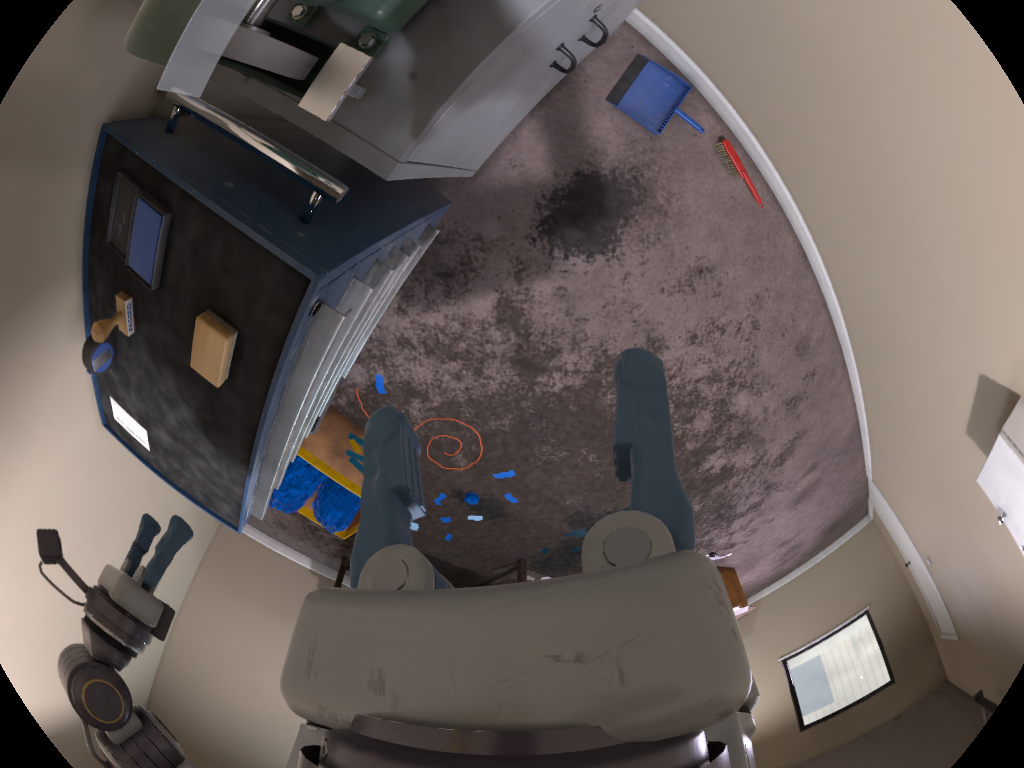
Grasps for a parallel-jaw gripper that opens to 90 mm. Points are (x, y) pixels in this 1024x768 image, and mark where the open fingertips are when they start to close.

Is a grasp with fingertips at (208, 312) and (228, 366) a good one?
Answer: No

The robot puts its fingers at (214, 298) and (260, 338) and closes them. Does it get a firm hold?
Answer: No

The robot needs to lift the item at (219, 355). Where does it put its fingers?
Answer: [[200, 307], [242, 348]]

